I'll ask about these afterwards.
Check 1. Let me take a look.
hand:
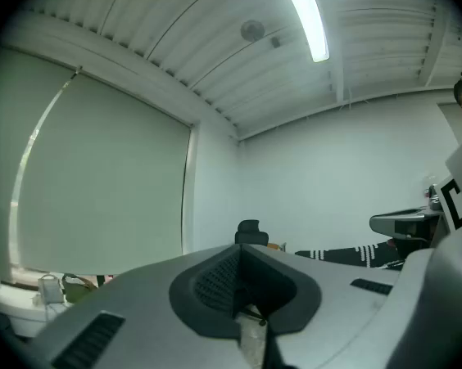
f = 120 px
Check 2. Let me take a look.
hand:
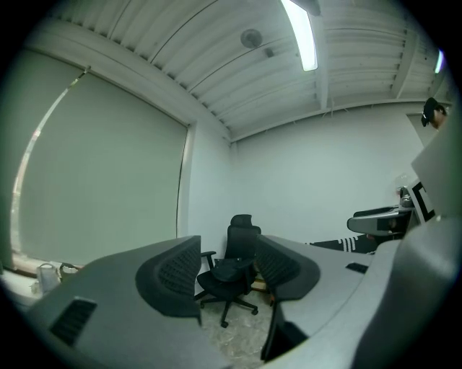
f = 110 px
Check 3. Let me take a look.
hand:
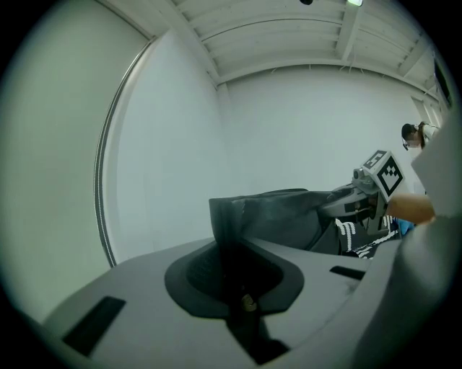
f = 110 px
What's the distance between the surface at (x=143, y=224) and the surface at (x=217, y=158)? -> 0.86 meters
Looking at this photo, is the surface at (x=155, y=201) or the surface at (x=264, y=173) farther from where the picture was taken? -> The surface at (x=264, y=173)
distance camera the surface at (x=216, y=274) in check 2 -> 1.06 meters
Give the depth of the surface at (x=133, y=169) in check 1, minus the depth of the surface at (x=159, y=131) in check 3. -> 0.83 meters
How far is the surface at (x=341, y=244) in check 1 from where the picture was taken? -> 1.35 meters
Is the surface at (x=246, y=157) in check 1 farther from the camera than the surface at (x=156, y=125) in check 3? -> Yes
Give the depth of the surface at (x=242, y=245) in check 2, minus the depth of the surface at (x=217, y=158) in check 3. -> 0.33 meters
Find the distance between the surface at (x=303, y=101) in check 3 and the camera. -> 1.15 meters
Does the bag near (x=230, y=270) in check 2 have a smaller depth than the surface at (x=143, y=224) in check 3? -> No
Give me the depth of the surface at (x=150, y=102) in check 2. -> 1.17 meters
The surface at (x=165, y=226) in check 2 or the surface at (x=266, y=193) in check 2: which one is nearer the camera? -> The surface at (x=165, y=226) in check 2
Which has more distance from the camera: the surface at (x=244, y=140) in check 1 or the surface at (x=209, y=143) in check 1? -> The surface at (x=244, y=140) in check 1
